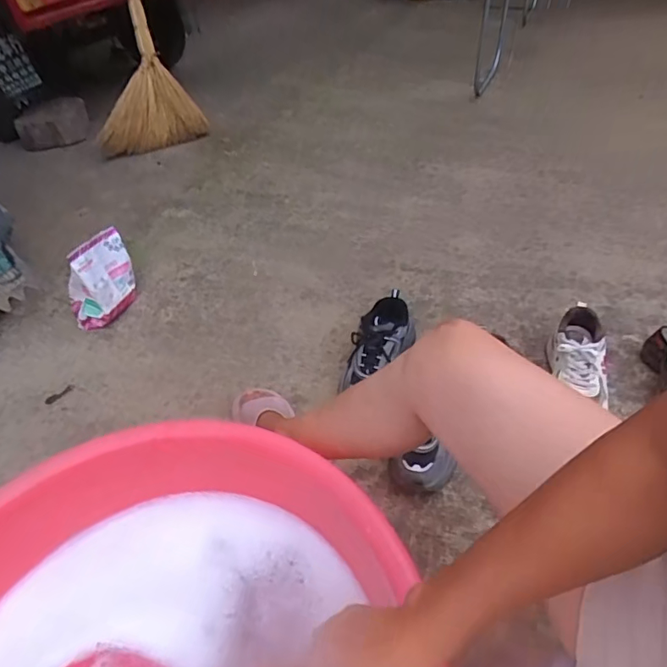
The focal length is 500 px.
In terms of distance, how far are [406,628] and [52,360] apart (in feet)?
3.76

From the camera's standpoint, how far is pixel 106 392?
1132 millimetres

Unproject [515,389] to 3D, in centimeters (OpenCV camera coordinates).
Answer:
(18.5, 5.7, 51.1)

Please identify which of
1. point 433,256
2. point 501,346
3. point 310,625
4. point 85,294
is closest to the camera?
point 501,346

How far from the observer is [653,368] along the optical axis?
1.02 m

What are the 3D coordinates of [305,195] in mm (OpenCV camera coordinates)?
(-97, -485, 1773)

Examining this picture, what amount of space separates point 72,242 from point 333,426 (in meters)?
1.20

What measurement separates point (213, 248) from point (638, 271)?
3.880 feet

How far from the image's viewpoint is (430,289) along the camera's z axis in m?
1.30

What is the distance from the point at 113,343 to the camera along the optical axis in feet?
4.09

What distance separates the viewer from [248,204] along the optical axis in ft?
5.55

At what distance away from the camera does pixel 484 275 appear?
1327 millimetres

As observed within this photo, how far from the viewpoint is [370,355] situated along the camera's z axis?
1009 mm

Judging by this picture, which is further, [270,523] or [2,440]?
[2,440]

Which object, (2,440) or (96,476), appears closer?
(96,476)

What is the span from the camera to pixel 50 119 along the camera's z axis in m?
2.10

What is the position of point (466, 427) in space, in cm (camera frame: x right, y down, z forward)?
(13.8, 9.7, 52.2)

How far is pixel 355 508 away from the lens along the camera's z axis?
65.3 centimetres

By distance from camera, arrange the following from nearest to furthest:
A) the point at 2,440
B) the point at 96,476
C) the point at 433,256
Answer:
1. the point at 96,476
2. the point at 2,440
3. the point at 433,256

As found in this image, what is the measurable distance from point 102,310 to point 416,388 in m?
0.96

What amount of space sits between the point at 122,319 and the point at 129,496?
2.135ft

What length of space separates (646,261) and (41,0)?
77.00 inches

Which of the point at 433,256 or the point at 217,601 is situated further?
the point at 433,256
